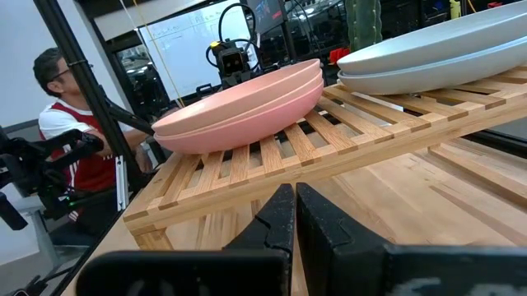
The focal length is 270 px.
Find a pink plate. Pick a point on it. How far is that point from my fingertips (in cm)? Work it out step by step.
Where the fingertips would meet: at (292, 194), depth ≈ 10.9 cm
Pink plate: at (264, 89), depth ≈ 21.2 cm
Forward = object depth − fingertip depth = 21.2 − 10.9 = 10.3 cm
Right of the fingertips ≈ -1.2 cm
Down from the fingertips ≈ -6.6 cm
Distance = √(forward² + right² + down²) = √(10.3² + (-1.2)² + (-6.6)²) = 12.3 cm
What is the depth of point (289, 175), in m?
0.192
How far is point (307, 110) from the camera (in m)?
0.238
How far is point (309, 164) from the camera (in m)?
0.191
